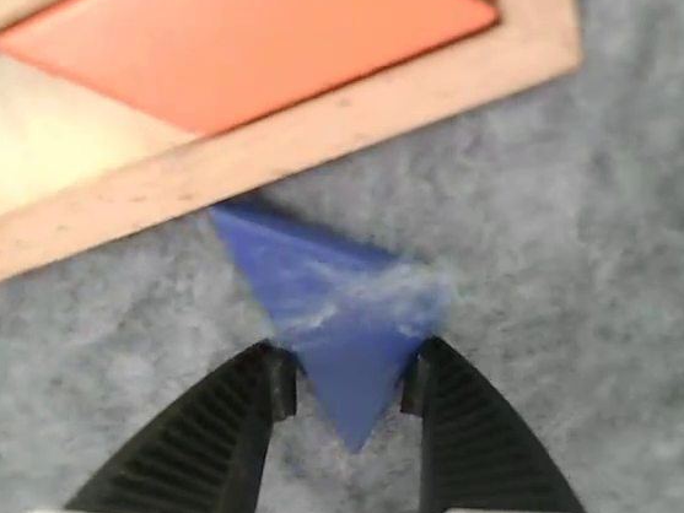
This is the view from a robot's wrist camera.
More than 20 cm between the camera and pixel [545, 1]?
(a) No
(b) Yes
a
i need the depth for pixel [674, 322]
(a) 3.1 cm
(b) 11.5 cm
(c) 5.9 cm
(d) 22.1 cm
b
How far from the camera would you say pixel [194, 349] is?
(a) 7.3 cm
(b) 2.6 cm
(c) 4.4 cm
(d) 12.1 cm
d
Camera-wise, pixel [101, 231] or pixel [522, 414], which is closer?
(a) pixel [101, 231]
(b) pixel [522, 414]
a
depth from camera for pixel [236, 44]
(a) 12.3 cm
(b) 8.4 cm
b
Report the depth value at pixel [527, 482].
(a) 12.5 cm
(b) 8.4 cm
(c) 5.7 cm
b
